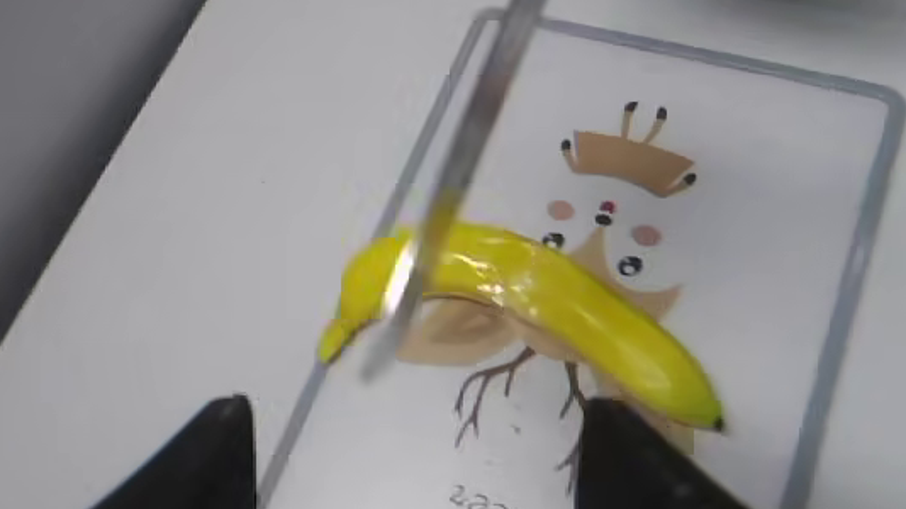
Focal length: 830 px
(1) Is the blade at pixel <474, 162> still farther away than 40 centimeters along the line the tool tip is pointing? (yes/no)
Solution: no
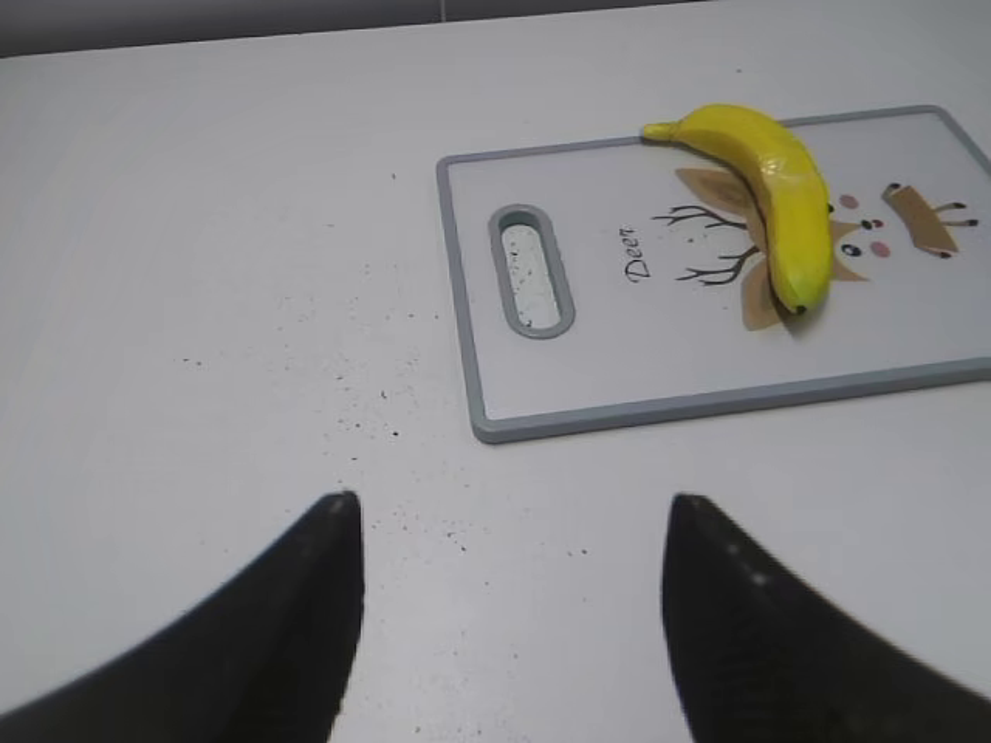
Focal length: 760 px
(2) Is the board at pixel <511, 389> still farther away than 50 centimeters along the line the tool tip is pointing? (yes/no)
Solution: no
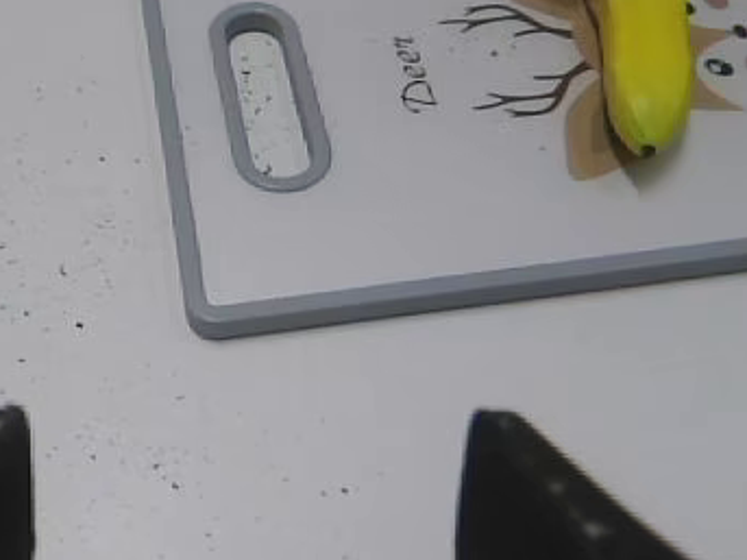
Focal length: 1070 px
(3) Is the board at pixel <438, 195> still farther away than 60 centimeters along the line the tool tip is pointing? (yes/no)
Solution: no
